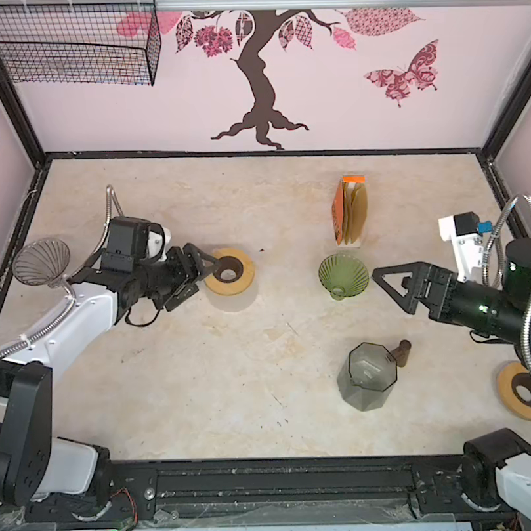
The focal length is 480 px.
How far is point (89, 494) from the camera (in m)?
0.643
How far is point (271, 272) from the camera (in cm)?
101.3
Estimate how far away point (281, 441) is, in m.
0.804
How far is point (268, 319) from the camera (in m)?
0.944
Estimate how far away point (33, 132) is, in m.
1.184
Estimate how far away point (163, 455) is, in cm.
79.3
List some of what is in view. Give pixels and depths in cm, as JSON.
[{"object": "brown paper filter stack holder", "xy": [349, 206], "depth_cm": 103.2}, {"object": "black base rail frame", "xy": [291, 493], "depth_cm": 76.6}, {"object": "grey ribbed glass dripper", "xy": [38, 263], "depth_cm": 96.8}, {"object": "grey glass server with knob", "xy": [369, 376], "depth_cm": 91.7}]
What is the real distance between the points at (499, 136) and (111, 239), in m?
1.010
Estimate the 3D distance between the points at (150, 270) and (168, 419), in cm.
28.0
